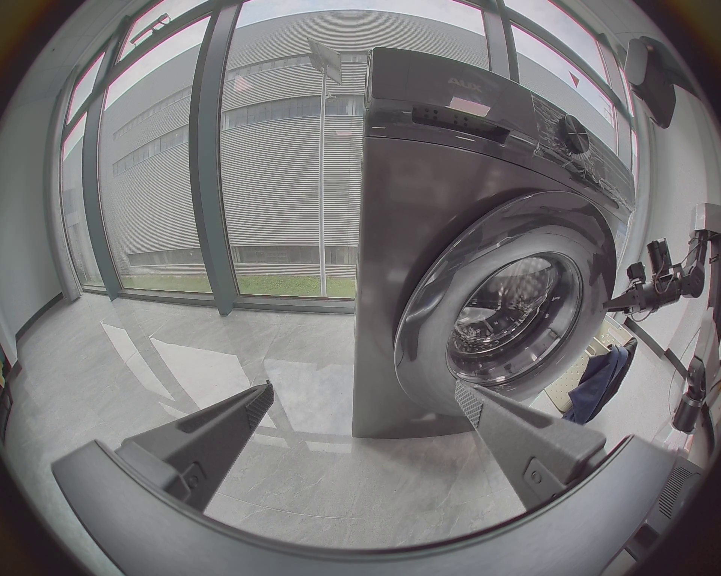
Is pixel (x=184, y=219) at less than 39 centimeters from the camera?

Nope.

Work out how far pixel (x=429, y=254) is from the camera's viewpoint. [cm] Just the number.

24.2

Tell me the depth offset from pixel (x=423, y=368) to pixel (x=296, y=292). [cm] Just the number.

84.0

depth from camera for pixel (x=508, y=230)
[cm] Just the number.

19.2

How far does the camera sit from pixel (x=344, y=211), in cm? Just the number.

92.3

